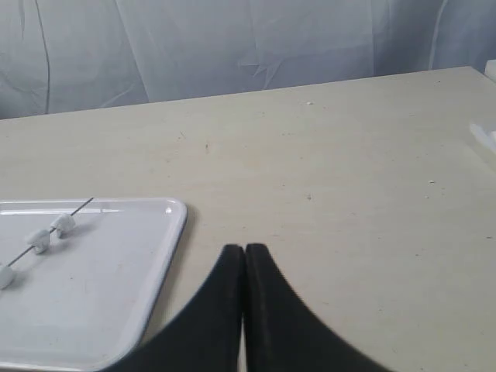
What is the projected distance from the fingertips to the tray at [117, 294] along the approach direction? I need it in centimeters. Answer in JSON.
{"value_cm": 17.7}

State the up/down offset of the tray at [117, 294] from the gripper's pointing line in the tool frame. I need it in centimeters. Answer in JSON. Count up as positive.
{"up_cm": -14.8}

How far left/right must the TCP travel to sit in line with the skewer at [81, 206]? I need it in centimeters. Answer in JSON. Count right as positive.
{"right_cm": -18.6}

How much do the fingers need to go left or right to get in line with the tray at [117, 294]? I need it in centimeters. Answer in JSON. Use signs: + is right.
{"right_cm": -11.1}

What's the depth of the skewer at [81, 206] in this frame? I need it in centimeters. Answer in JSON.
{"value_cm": 44.0}

